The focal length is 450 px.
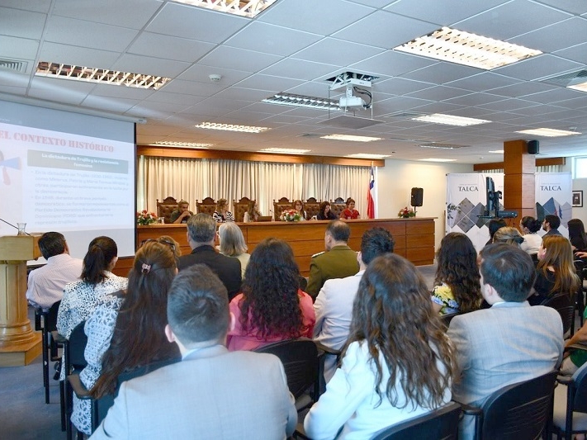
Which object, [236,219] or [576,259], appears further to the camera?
[236,219]

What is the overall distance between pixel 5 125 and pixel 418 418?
19.5ft

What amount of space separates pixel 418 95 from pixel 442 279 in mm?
3412

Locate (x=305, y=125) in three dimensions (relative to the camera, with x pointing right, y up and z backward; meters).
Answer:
(0.22, 1.63, -7.79)

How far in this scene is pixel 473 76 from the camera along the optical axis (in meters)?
4.70

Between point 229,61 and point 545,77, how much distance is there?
10.9 ft

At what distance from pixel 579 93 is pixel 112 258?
5.59 m

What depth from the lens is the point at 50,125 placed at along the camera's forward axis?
614cm

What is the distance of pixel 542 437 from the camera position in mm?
2339

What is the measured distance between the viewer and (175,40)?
375 centimetres

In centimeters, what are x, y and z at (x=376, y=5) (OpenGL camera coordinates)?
(57, 146, -306)

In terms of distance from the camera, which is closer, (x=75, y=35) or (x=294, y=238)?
(x=75, y=35)

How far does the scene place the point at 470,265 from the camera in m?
2.73

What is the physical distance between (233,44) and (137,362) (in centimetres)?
290

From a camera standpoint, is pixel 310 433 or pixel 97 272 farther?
pixel 97 272

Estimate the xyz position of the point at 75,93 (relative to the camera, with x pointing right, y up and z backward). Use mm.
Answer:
(-2655, 1540, -5566)

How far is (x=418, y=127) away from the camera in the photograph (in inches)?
314

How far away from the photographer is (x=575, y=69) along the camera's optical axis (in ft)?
14.7

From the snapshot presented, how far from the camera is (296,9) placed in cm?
314

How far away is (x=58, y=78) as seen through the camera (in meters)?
4.91

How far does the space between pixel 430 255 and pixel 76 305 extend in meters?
9.04

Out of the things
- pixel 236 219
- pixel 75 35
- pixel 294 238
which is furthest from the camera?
pixel 236 219

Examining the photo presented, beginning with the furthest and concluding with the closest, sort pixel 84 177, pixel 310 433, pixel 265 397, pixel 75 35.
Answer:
pixel 84 177
pixel 75 35
pixel 310 433
pixel 265 397
